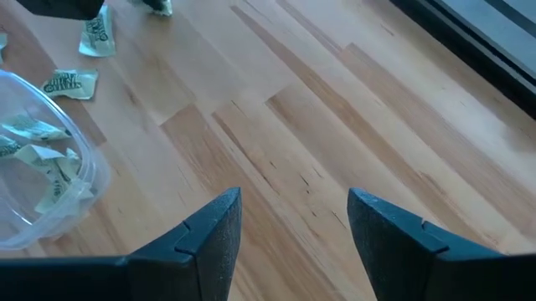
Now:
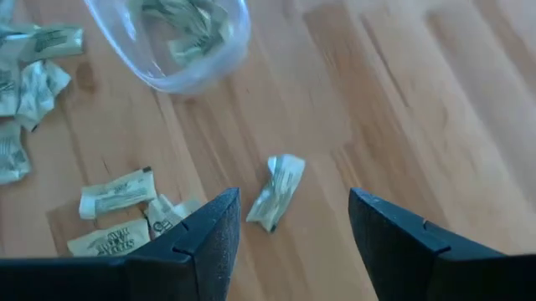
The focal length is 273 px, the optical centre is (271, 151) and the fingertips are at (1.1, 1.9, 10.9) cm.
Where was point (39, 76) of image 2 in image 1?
out of view
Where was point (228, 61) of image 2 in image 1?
[93, 190]
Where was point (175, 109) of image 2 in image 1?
[46, 251]
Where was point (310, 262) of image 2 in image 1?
out of view
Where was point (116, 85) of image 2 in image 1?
out of view
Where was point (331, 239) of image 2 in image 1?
out of view
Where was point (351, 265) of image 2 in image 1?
out of view
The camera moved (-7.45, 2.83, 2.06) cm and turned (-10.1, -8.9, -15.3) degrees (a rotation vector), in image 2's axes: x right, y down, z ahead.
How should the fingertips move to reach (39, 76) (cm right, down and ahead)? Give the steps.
In image 1: out of view, so can't triangulate
Estimated depth ≈ 23.7 cm
Right of the camera ≈ -20.5 cm
Down from the camera ≈ -6.6 cm
Offset = (right, down, depth) - fingertips = (-20.5, -6.6, 23.7) - (1.1, 1.9, 10.9) = (-21.6, -8.5, 12.8) cm
Between the fingers? no
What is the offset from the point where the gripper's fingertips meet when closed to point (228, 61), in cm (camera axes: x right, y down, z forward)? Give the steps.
In image 1: (93, 190)
Lens distortion: small
Without the rotation = (93, 190) rotated by (10.1, 8.9, 15.3) degrees = (150, 102)
Shift in x = 150 - 228 = -78 px
Pixels from centre = 150 - 271 = -121 px
Depth = (focal length * move right - pixels from centre * move ahead) / shift = (273 * (-7.45) - (-121) * 2.06) / (-78) = (-2033.85 - (-249.26)) / (-78) = -1784.59 / (-78) = 22.9 cm
Right of the camera = (x - centre x) * depth / focal length = (228 - 271) * 22.9 / 273 = -3.6 cm
Down from the camera = (y - centre y) * depth / focal length = (61 - 151) * 22.9 / 273 = -7.5 cm
Offset = (right, down, depth) - fingertips = (-3.6, -7.5, 22.9) - (1.1, 1.9, 10.9) = (-4.7, -9.4, 12.0) cm
Between the fingers? no
